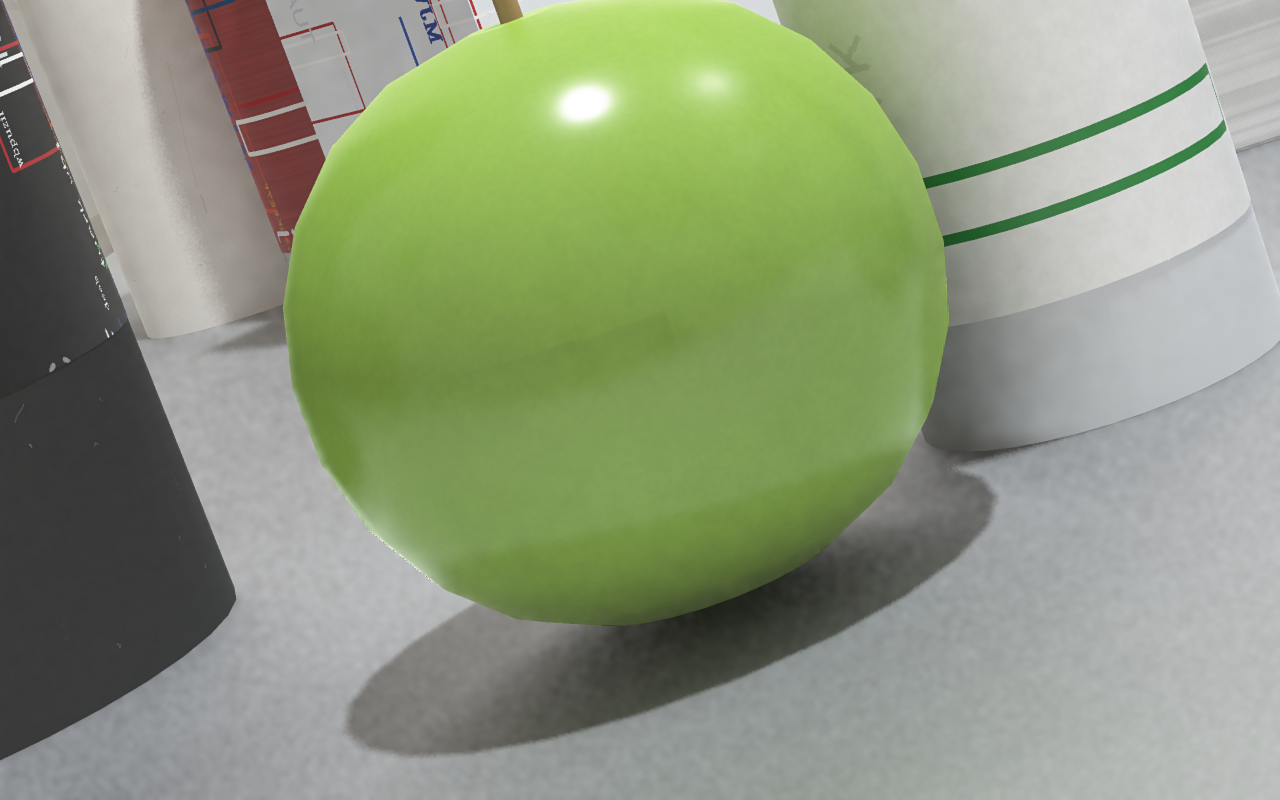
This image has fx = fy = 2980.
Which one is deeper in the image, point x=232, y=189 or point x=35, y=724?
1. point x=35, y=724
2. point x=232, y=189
2.
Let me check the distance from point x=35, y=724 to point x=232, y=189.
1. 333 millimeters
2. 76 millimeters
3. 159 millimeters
1.
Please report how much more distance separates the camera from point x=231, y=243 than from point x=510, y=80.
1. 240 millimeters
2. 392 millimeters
2.
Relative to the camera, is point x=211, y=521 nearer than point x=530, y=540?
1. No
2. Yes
1.
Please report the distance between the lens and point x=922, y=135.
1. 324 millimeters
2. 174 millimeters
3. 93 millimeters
1.
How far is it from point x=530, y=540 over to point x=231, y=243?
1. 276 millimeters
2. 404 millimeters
2.
